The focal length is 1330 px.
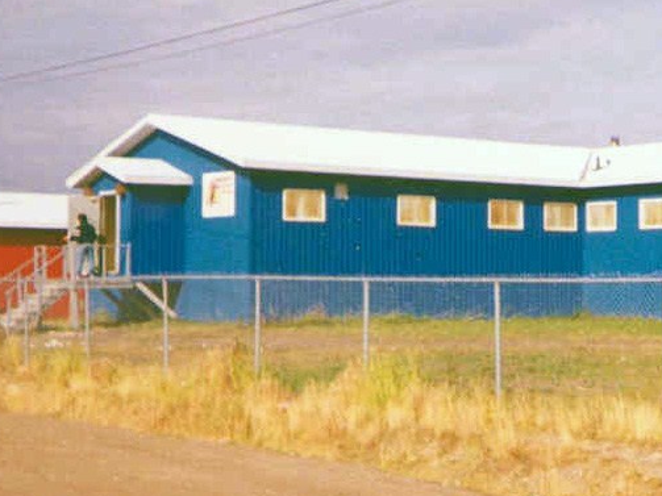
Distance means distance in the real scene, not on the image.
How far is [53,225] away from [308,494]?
128 feet

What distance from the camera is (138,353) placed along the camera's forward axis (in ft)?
88.4

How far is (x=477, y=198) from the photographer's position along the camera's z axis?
37842 mm

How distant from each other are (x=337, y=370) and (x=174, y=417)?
446 centimetres

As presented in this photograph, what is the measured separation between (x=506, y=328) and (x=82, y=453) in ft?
63.1

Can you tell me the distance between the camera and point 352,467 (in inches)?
545

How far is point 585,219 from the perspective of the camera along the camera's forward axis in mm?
39805

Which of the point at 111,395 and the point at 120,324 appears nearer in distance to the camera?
the point at 111,395

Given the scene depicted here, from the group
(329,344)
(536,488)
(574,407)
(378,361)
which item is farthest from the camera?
(329,344)

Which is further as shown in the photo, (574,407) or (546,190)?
(546,190)

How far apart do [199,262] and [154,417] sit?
62.6ft

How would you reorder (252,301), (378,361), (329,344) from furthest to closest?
(252,301)
(329,344)
(378,361)

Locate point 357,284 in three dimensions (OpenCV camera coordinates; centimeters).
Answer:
(70, 96, 3498)

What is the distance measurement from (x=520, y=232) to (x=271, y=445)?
2418cm

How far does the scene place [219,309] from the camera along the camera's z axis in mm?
35988

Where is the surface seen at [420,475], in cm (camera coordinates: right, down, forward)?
(91, 229, 1345)

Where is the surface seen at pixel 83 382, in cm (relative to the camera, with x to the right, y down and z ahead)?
(-366, 200, 2038)

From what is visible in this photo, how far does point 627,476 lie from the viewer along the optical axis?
483 inches

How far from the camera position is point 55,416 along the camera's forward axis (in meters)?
18.6

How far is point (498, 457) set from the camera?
13.6 metres

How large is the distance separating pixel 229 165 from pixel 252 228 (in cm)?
197

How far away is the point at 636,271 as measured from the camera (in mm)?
37360

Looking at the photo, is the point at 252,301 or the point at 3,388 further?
the point at 252,301
